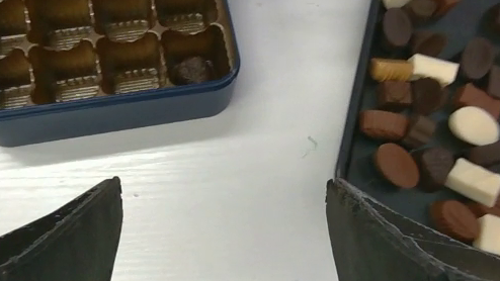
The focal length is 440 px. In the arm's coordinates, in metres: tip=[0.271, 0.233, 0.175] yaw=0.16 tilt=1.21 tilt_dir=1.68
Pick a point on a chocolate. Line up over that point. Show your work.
Chocolate: at (395, 162)
Where the gripper would land: (191, 235)
Gap right in the picture: about 0.145 m
Gap up in the picture: about 0.053 m
Picture right, in the arm's axes = (cos(yaw), sin(yaw)) = (cos(0.16), sin(0.16)) = (0.987, 0.159)
Picture up, in the arm's axes = (-sin(yaw), cos(yaw)) = (-0.159, 0.987)
Move = gap right * picture right + gap up * picture up = 0.145 * (0.987, 0.159) + 0.053 * (-0.159, 0.987) = (0.135, 0.075) m
Goal = tip + move = (0.271, 0.233) + (0.135, 0.075) = (0.406, 0.308) m
Distance to move = sqrt(0.135^2 + 0.075^2) = 0.154 m
Lined up before moving (within 0.02 m)? 0.154 >= 0.02, so no
